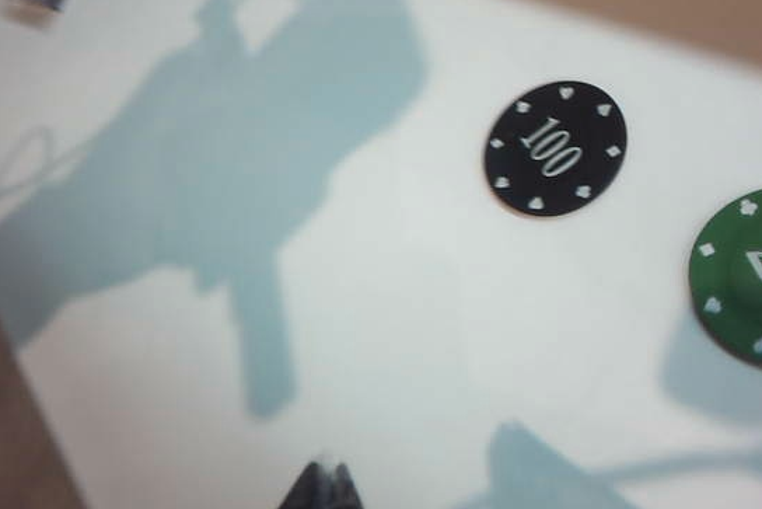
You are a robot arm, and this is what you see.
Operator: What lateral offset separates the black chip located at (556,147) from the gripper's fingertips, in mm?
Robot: 53 mm to the right or so.
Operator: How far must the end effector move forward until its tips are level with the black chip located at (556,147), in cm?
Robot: I'd say 9.5 cm.
